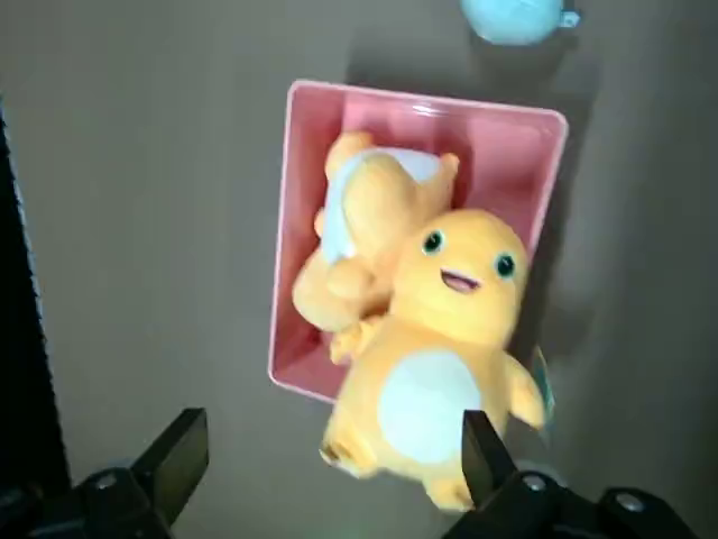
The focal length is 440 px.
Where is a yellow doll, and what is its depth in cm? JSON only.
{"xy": [430, 362], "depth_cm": 33.5}
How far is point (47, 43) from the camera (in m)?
0.591
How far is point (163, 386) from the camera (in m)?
0.702
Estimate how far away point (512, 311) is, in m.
0.343
